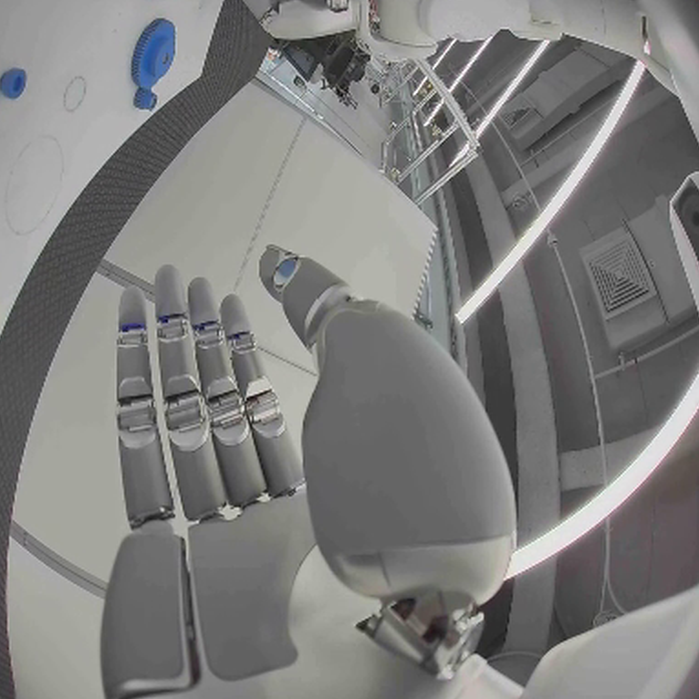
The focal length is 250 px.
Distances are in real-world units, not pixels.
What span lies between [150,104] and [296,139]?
2.859ft

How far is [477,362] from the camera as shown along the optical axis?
2021 millimetres

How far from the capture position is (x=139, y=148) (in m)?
0.195

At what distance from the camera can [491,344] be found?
1959mm

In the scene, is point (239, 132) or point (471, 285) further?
point (471, 285)

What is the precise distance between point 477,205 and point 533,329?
113.4 centimetres

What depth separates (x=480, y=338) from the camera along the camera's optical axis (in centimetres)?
205.3

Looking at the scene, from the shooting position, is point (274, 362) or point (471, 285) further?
point (471, 285)

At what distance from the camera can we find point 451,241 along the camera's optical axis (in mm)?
2082

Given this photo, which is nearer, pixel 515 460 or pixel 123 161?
pixel 123 161

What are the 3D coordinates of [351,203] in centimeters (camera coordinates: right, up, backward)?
(1.8, 51.5, -102.3)

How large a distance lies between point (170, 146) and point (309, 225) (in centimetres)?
68.4

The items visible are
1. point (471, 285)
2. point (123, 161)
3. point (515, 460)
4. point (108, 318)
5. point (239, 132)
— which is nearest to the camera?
point (123, 161)

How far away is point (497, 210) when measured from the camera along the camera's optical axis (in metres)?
1.966

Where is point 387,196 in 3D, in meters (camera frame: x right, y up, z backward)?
(0.200, 0.595, -1.120)

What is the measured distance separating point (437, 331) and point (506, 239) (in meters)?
0.924

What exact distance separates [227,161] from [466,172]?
8.246ft

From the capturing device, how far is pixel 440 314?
7.308 feet

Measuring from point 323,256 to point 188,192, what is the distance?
56.7 centimetres

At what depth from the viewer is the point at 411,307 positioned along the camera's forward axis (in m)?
1.276

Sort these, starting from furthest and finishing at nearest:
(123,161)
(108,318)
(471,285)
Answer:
(471,285), (108,318), (123,161)

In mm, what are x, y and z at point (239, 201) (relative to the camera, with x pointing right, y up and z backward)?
(-394, 443, -789)

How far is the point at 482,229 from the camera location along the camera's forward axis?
208.8 cm
